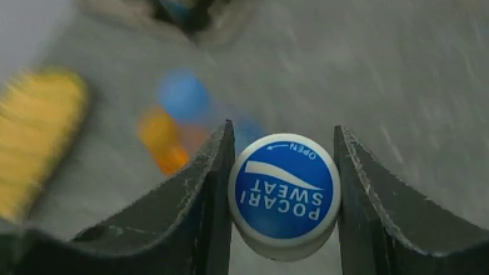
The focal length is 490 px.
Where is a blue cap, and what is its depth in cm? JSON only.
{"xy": [183, 94], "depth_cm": 35.5}
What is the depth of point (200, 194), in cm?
8.8
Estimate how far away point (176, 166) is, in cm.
49.4
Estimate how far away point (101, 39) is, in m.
0.772
